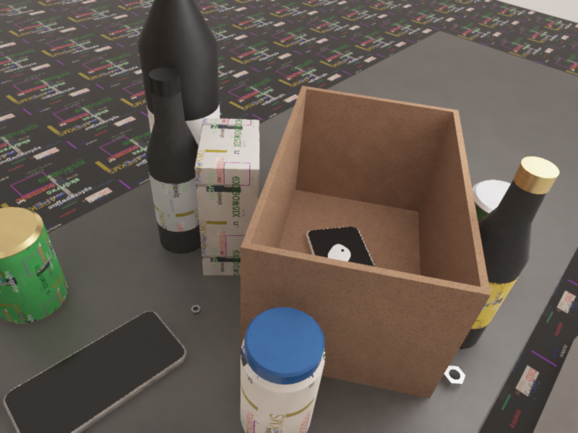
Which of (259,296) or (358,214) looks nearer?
(259,296)

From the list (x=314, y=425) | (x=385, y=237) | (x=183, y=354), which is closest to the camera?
(x=314, y=425)

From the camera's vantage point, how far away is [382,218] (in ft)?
2.189

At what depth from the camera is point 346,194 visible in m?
0.689

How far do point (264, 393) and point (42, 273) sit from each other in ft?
0.903

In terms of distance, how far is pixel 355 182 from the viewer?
67.2cm

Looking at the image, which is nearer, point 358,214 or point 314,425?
point 314,425

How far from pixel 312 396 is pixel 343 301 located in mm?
81

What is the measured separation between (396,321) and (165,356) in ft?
0.785

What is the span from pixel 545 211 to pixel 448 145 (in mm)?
260

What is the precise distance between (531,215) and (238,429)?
330 mm

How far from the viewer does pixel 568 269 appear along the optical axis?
171.6 cm

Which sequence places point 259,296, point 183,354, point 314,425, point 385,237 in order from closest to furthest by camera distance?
point 259,296 < point 314,425 < point 183,354 < point 385,237

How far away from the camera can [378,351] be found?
0.433 m

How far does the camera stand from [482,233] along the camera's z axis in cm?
42.9

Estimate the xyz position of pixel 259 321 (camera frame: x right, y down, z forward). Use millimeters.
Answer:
(-24, 84, 365)

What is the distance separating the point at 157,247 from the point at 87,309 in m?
0.116

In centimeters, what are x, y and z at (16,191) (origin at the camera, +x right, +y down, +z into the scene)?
(-107.7, -9.8, 181.2)

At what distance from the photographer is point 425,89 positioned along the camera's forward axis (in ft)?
3.274

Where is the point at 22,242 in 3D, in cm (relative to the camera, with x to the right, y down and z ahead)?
(-25.6, 2.5, 44.1)

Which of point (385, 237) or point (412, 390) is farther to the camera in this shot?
point (385, 237)

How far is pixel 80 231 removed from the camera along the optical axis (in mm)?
608

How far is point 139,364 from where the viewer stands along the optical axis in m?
0.466
